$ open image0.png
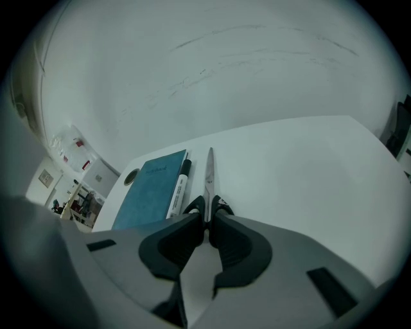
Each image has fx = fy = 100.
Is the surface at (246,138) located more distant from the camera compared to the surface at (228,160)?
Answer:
Yep.
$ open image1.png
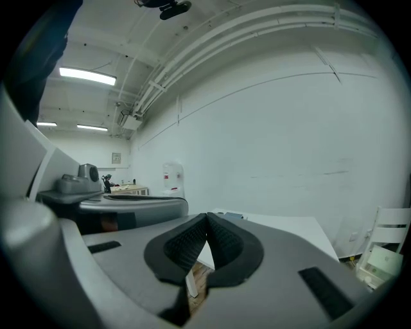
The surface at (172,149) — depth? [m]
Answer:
1.856 meters.
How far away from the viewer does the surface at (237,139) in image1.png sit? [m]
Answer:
1.075 meters.
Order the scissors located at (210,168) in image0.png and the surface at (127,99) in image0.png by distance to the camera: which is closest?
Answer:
The scissors located at (210,168) in image0.png.
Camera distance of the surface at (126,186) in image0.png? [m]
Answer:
0.237 meters.
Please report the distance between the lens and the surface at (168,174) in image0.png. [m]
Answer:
0.187 meters.
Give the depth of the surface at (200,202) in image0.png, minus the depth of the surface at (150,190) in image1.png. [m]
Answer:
-2.445 meters.
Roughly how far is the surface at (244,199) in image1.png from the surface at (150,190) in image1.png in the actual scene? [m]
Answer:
2.611 meters.
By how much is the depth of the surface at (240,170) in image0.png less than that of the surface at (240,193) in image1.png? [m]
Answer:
0.881 meters.
